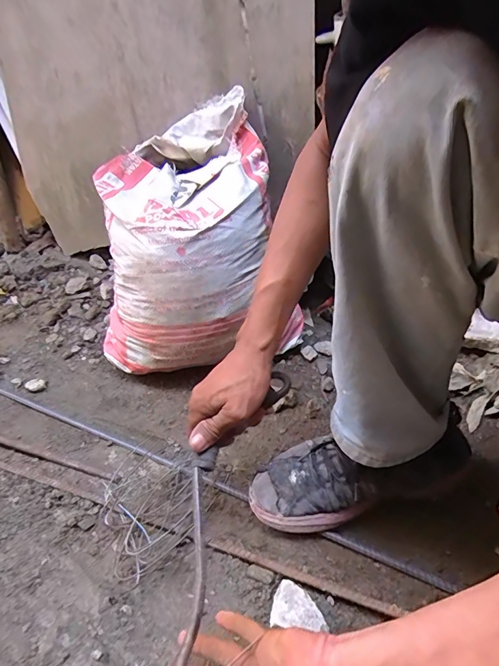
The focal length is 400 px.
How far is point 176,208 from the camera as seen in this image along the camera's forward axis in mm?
656

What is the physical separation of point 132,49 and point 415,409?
2.852 feet

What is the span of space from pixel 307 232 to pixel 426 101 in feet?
0.690

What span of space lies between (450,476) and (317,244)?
0.345 metres

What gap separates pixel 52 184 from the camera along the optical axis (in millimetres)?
1032

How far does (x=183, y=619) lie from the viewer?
415mm

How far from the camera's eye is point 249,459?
582 mm

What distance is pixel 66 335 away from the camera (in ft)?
2.772

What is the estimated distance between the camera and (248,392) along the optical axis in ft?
1.326

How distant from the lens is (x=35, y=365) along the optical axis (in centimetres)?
77.7

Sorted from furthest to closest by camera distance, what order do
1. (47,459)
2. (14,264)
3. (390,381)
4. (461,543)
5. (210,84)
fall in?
1. (14,264)
2. (210,84)
3. (47,459)
4. (461,543)
5. (390,381)

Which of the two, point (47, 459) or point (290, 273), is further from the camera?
point (47, 459)

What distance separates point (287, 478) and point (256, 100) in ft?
2.194

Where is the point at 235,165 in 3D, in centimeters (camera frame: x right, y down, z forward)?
(-2.3, -27.9, 67.0)

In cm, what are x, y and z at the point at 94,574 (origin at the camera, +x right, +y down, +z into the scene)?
(-17.5, 27.2, 45.4)

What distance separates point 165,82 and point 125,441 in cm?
69.7

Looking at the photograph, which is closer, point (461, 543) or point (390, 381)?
point (390, 381)

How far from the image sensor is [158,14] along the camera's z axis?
75.6 cm

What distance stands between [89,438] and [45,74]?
82.4 cm

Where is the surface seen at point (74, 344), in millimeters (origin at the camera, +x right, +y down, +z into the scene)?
(-357, 23, 817)

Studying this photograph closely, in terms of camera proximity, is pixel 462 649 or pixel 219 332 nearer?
pixel 462 649

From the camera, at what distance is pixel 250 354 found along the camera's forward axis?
0.414 meters

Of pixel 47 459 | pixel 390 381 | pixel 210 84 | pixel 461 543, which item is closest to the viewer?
pixel 390 381
